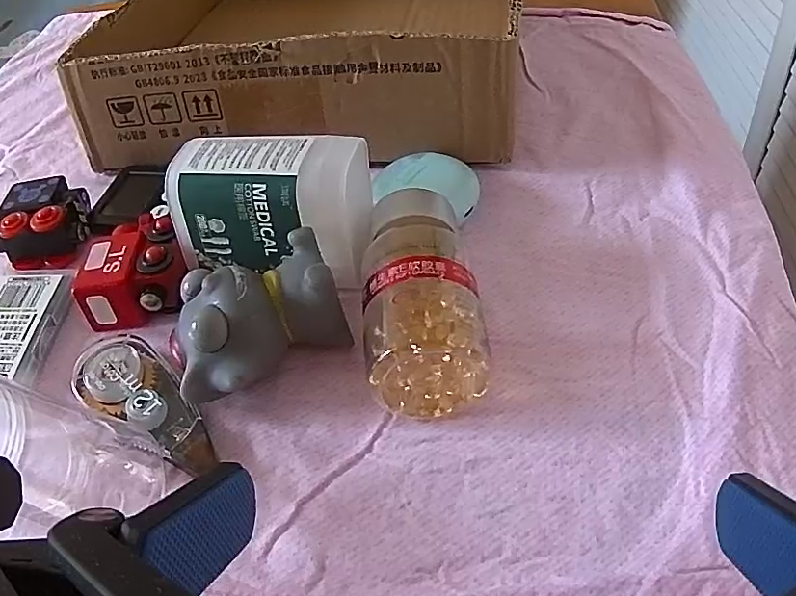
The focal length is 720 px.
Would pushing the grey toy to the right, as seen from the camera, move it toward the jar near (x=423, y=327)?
yes
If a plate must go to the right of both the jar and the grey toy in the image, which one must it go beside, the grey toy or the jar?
the jar
